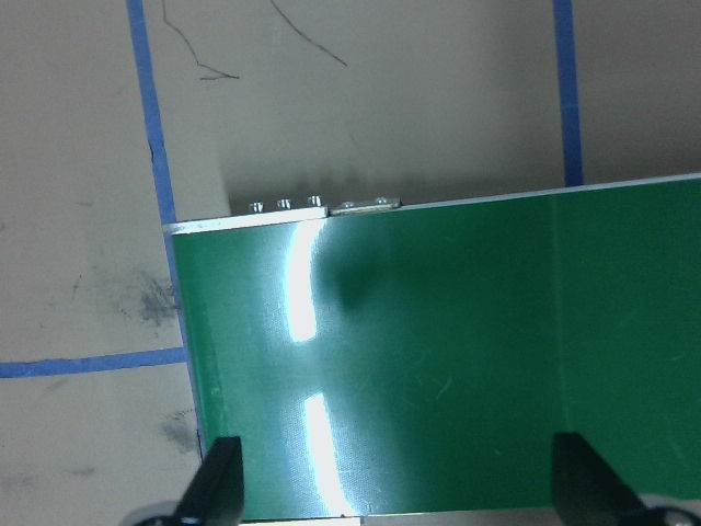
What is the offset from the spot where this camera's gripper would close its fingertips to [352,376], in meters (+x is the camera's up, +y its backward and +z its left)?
(0.003, -0.086, 0.013)

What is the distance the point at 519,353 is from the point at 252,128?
19.4 centimetres

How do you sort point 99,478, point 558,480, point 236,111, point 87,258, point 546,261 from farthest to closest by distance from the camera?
point 99,478 > point 87,258 > point 236,111 > point 546,261 > point 558,480

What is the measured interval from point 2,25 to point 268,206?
19.5 cm

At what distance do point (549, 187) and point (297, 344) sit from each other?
0.548ft

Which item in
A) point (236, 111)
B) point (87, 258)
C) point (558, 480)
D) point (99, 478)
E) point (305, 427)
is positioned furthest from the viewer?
point (99, 478)

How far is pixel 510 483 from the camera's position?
0.803 ft

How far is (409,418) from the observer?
247 mm

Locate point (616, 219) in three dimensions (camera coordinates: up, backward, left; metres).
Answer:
(0.019, -0.226, -0.116)

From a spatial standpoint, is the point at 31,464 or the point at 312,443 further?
the point at 31,464

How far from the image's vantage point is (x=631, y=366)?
235 mm

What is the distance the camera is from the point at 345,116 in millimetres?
294

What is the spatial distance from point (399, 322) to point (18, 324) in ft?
0.852

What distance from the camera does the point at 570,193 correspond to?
226 millimetres

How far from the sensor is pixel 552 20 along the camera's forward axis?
0.277 meters

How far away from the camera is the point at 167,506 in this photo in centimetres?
34.2

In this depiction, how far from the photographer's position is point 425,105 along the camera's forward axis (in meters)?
0.289

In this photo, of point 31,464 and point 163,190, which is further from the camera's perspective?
point 31,464

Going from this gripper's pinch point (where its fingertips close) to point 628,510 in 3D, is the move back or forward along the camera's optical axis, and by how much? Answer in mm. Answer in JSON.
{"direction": "back", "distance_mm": 51}

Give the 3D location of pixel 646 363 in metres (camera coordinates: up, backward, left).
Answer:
(-0.047, -0.234, -0.135)

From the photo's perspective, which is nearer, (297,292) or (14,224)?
(297,292)

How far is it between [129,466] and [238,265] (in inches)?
7.55

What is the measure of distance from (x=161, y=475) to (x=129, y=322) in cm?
10.6

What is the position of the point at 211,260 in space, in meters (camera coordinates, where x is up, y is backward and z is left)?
(0.001, -0.244, 0.069)

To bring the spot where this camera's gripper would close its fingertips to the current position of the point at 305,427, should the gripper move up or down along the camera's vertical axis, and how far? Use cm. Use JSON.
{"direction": "down", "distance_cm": 2.4}

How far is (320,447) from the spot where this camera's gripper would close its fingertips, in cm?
10.2

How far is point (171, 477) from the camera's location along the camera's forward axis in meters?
0.338
